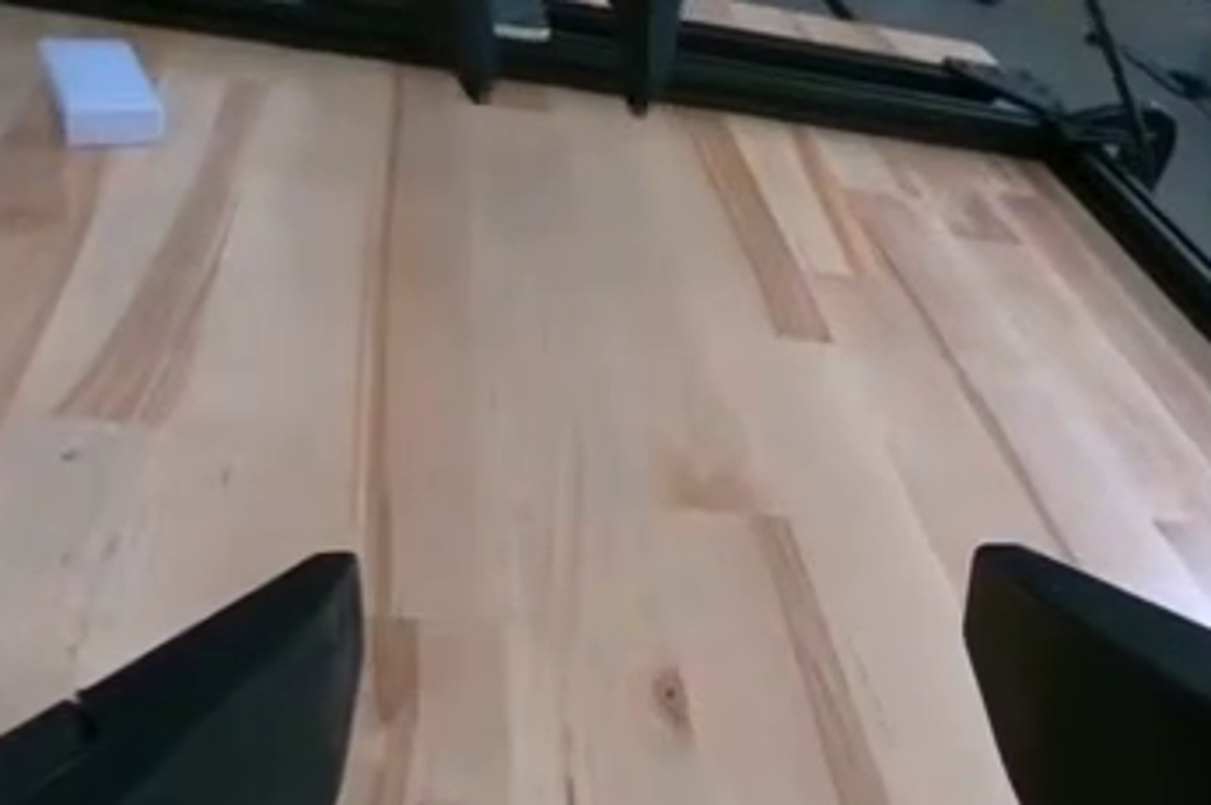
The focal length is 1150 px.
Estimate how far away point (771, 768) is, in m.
0.267
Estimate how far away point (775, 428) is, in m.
0.373
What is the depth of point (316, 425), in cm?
32.8
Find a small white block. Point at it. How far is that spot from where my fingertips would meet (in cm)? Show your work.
Where the fingertips would meet: pixel (700, 616), depth ≈ 10.9 cm
Small white block: pixel (96, 78), depth ≈ 43.4 cm
Forward = object depth − fingertip depth = 43.4 − 10.9 = 32.5 cm
Right of the fingertips ≈ -19.9 cm
Down from the fingertips ≈ -14.9 cm
Total distance = √(forward² + right² + down²) = √(32.5² + (-19.9)² + (-14.9)²) = 40.9 cm
